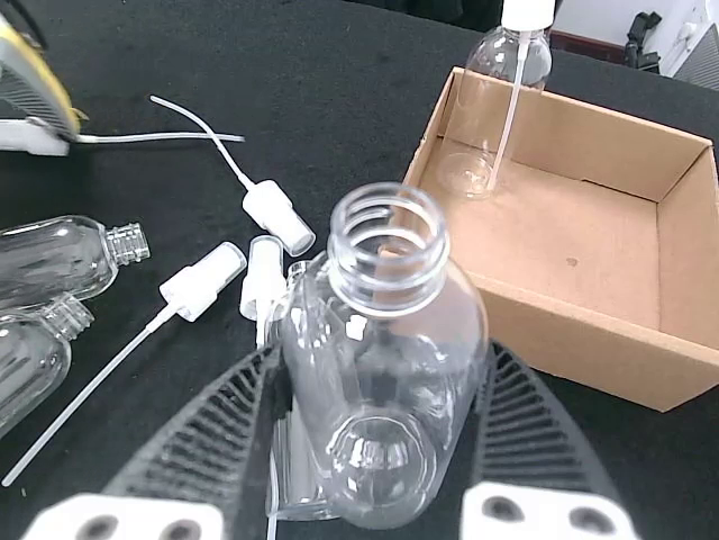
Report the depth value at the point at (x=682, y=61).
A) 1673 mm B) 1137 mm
B
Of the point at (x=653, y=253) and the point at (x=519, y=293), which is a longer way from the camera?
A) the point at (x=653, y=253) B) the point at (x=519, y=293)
A
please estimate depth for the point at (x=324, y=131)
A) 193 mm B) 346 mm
B
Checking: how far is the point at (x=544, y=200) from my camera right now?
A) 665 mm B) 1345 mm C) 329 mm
C
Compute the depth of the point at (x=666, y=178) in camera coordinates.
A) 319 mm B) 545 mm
A
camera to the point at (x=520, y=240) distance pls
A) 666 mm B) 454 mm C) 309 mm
C
